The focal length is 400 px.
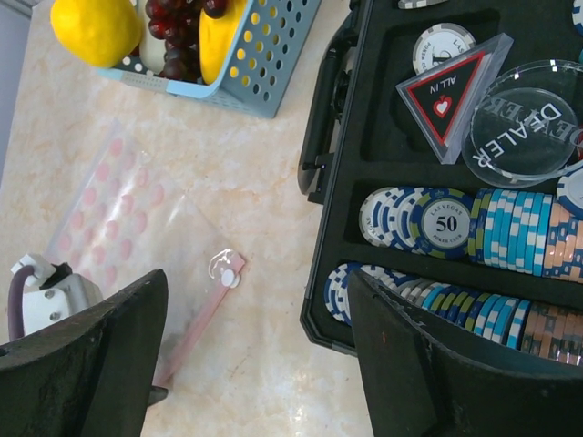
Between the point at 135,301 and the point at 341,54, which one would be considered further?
the point at 341,54

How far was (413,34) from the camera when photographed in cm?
25.9

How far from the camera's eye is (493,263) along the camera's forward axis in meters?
0.199

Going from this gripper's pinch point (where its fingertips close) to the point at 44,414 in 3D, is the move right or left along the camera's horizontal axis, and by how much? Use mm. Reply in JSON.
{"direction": "left", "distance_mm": 28}

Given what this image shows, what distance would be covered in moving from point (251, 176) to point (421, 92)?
0.177 m

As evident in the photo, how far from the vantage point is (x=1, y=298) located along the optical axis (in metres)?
0.636

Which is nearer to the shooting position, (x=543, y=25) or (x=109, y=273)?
(x=543, y=25)

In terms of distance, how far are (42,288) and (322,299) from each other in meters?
0.192

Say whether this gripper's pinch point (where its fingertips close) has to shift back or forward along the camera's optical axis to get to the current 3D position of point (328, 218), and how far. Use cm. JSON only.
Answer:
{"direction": "forward", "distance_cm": 11.2}

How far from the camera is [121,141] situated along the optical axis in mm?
509

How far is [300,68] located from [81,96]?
1.347 ft

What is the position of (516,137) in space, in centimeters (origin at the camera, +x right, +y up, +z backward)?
(11.0, 4.0, -19.9)

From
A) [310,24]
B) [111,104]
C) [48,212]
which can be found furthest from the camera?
[48,212]

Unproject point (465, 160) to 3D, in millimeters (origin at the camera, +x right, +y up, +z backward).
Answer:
(97, 33, -227)

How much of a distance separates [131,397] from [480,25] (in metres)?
0.257

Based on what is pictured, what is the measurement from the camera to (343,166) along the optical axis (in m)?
0.260

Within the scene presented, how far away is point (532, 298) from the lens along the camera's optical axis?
19.1 centimetres

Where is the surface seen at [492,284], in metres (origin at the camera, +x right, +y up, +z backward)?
(0.100, -0.033, -0.202)

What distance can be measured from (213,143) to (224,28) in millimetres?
121

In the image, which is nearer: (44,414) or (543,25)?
(44,414)

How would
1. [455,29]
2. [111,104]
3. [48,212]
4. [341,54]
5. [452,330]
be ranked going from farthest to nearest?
[48,212] → [111,104] → [341,54] → [455,29] → [452,330]

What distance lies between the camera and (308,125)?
32.6cm

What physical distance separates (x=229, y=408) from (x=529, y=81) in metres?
0.325

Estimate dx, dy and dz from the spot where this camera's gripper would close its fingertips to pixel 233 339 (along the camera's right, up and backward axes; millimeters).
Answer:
(-40, -87, -204)

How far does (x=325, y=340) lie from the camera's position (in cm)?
24.8

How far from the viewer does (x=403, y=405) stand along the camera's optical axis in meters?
0.092

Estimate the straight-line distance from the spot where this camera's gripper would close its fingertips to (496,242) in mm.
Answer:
119
